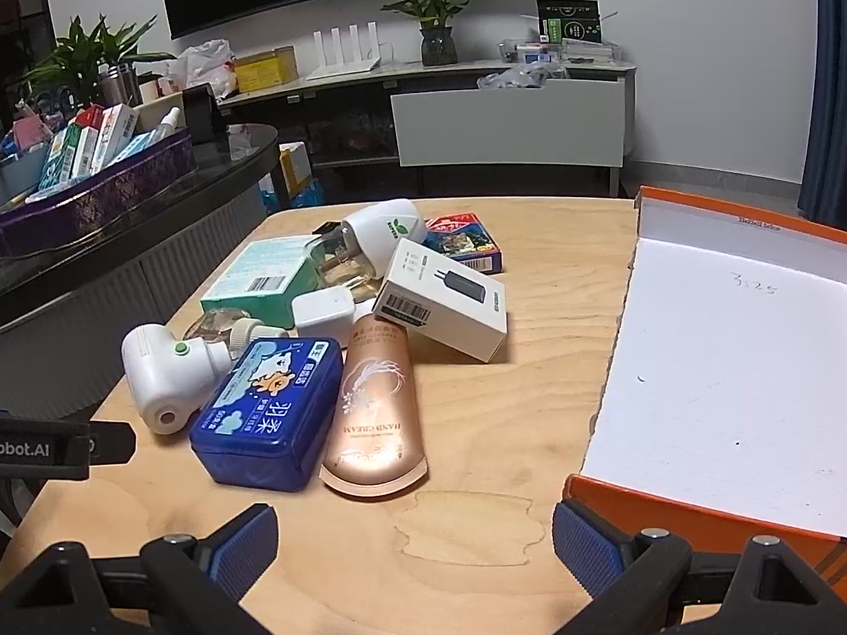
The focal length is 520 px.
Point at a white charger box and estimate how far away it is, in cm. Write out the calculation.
Pixel: (445, 303)
Opposite edges: (385, 274), (507, 327)
Apparent span = sqrt((507 - 385)^2 + (327 - 274)^2) = 133 px
Physical span ≈ 7.6 cm
Depth = focal length * physical span / apparent span = 520 * 7.6 / 133 = 29.7 cm
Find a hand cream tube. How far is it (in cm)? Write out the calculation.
Pixel: (374, 410)
Opposite edges: (336, 400), (421, 420)
Apparent span = sqrt((421 - 336)^2 + (420 - 400)^2) = 87 px
Physical span ≈ 4.4 cm
Depth = focal length * physical span / apparent span = 520 * 4.4 / 87 = 26.3 cm
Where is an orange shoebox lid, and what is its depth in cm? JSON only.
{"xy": [755, 379], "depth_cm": 26.1}
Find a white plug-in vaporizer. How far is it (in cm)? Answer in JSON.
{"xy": [163, 372], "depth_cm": 26.4}
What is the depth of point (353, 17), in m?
1.38
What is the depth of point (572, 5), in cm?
117.3
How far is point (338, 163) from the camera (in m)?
1.43
